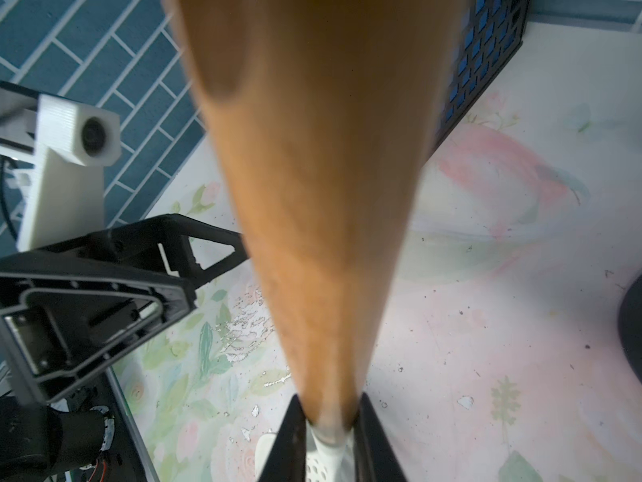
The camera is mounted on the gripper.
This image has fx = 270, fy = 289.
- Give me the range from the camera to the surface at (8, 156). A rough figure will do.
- 6 inches
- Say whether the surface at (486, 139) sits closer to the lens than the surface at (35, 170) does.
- nope
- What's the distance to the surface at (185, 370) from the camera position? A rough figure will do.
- 14 inches
